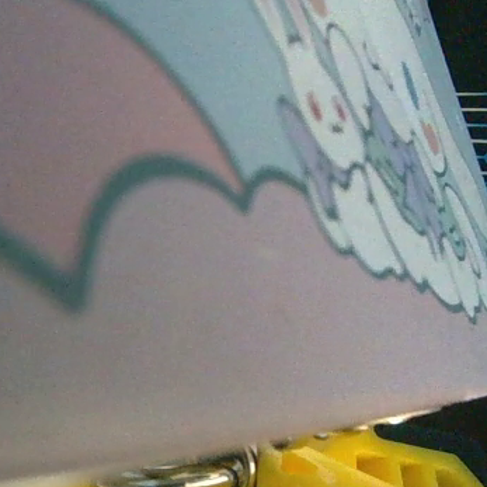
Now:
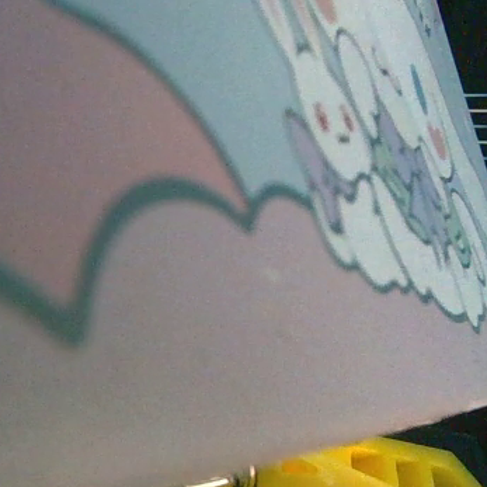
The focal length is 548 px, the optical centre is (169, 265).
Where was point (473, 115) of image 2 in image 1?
[466, 114]
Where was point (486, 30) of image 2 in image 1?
[479, 29]
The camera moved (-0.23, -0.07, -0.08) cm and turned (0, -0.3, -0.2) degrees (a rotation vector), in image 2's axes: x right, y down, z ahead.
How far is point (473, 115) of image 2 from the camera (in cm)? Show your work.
In image 1: (466, 114)
Lens distortion: small
Without the rotation = (466, 114) rotated by (0, 0.3, 0.2) degrees = (470, 115)
Shift in x = 470 - 473 = -3 px, too small to triangulate
Depth ≈ 63.8 cm
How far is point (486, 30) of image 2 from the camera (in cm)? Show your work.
In image 1: (479, 29)
Lens distortion: small
Without the rotation = (479, 29) rotated by (0, 0.3, 0.2) degrees = (484, 29)
Shift in x = 484 - 486 = -2 px, too small to triangulate
Depth ≈ 63.9 cm
